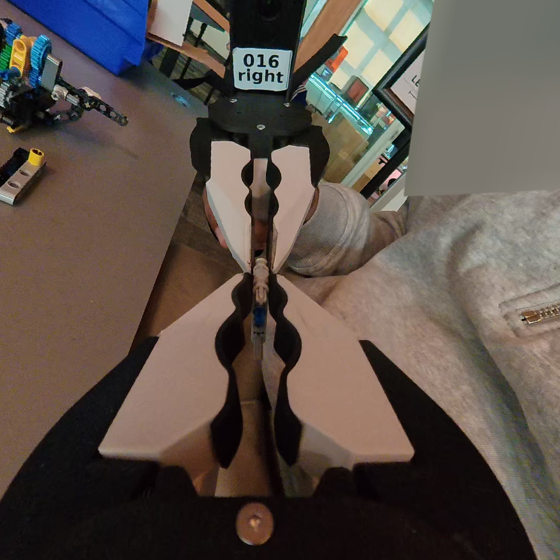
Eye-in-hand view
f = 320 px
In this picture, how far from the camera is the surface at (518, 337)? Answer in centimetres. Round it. Roughly 18 cm.
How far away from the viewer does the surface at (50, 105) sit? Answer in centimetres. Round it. Roughly 26 cm.
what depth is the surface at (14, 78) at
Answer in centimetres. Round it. Roughly 23 cm.
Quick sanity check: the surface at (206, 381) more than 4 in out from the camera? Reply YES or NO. NO.
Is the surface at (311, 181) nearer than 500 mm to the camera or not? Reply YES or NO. YES.
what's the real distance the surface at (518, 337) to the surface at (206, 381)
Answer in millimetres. Roughly 177 mm.
